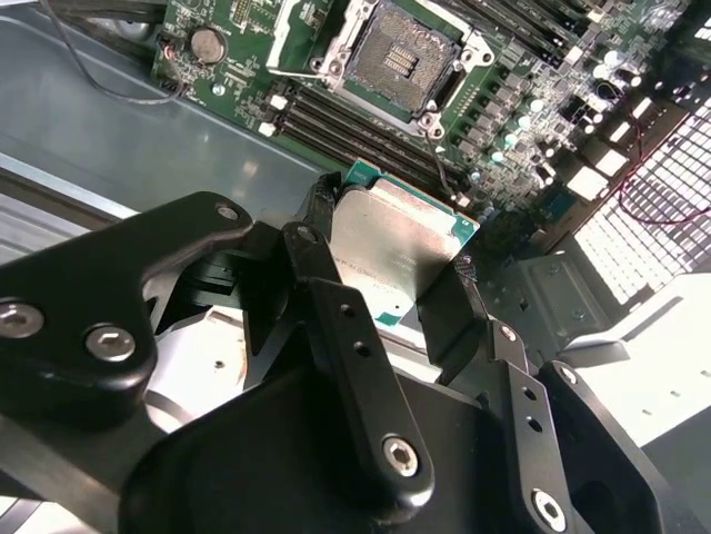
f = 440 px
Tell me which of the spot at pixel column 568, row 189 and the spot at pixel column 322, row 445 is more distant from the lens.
the spot at pixel column 568, row 189

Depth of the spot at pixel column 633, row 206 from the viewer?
approx. 27.6 centimetres

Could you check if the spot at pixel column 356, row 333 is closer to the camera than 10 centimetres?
yes

